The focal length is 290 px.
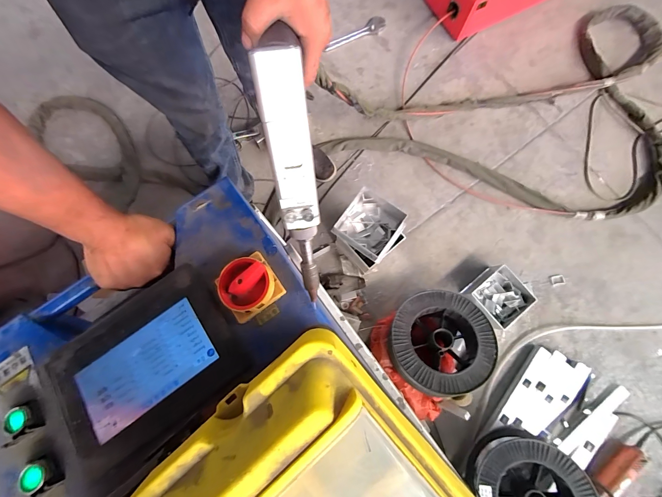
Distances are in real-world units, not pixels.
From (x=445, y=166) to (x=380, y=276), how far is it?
519 millimetres

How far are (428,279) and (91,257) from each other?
3.114 feet

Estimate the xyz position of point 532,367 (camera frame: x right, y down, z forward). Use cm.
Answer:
(65.8, 39.0, 96.3)

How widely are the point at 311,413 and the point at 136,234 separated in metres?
0.339

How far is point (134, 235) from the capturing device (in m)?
0.372

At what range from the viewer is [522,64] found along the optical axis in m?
1.324

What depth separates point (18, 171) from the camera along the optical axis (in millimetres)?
258

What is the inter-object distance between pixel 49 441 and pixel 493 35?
1845 millimetres

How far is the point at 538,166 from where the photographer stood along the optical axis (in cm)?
116.1

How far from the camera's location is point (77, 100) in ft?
3.731

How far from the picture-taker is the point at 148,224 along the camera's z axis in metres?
0.385

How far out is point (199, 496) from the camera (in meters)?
0.151

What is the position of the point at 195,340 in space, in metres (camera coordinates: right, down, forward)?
(-0.161, 0.108, 0.349)

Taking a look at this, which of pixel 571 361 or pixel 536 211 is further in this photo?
pixel 536 211

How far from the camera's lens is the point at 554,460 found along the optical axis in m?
0.800

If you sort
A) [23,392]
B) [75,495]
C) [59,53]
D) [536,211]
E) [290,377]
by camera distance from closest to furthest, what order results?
[290,377]
[75,495]
[23,392]
[536,211]
[59,53]

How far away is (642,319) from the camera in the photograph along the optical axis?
1.025 m

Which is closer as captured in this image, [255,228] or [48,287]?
[255,228]

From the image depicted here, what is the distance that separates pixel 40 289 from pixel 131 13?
1.151m

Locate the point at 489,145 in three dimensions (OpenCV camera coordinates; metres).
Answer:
(0.619, -0.404, 1.151)

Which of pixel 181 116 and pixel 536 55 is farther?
pixel 536 55

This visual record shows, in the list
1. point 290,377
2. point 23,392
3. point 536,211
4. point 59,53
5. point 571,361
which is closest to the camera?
point 290,377

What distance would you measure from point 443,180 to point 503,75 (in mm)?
531
